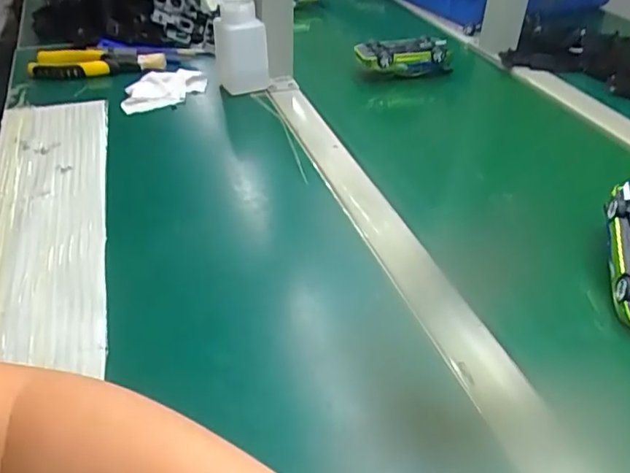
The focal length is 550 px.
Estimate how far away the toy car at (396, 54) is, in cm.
74.4
